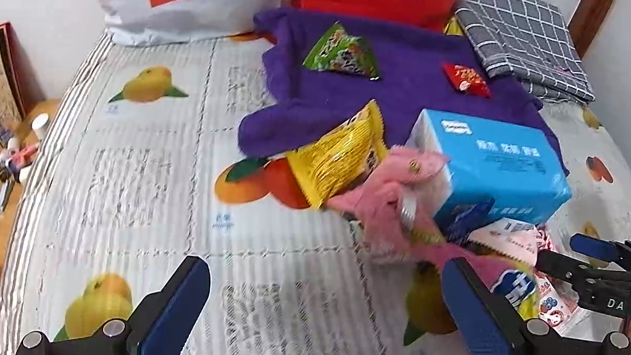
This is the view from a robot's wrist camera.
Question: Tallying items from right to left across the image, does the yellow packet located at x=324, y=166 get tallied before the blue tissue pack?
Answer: no

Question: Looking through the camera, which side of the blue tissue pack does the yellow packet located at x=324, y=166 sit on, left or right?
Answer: left

